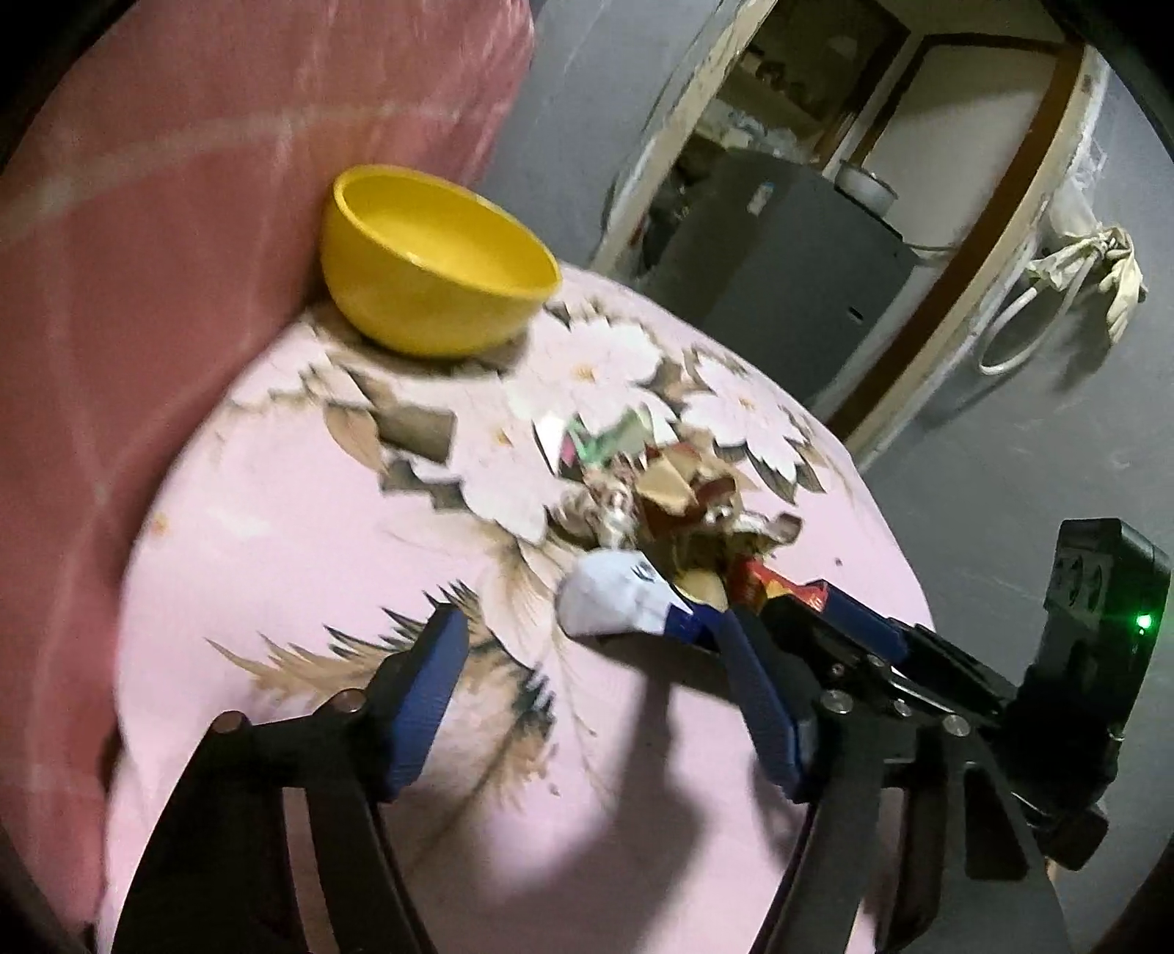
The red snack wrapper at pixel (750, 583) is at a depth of 170 millimeters.
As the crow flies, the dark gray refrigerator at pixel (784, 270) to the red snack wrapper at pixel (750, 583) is 1047 millimeters.
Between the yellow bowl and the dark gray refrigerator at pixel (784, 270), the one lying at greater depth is the dark gray refrigerator.
